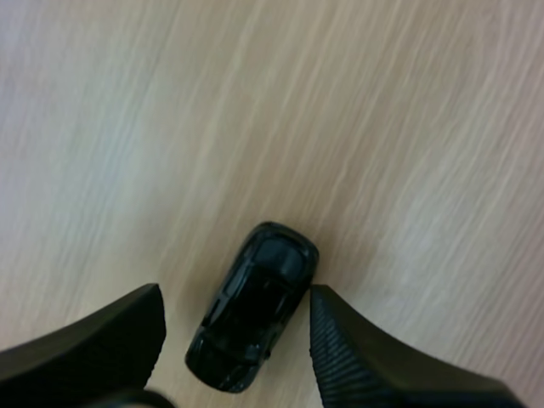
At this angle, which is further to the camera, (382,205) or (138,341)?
(382,205)

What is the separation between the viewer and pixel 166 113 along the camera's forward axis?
0.13 meters

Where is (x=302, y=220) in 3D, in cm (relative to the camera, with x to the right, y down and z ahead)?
(1.1, 0.5, 13.1)

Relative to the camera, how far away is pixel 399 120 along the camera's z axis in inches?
4.89

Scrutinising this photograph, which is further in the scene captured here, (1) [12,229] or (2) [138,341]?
(1) [12,229]

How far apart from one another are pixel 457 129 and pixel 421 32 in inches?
1.50

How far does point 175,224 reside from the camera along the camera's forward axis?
0.13 meters

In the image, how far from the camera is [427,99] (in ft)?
0.40

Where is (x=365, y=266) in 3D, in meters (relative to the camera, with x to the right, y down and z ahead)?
(0.036, 0.024, 0.132)

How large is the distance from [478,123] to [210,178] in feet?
0.34

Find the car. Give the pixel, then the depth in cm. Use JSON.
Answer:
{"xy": [256, 314], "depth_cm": 11.8}

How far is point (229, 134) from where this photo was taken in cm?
12.9

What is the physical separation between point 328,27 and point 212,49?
4.4cm

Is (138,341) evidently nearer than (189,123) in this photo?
Yes

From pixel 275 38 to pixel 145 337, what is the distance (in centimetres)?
11.6

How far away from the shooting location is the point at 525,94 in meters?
0.12

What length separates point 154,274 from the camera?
0.451 feet

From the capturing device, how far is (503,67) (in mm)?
119
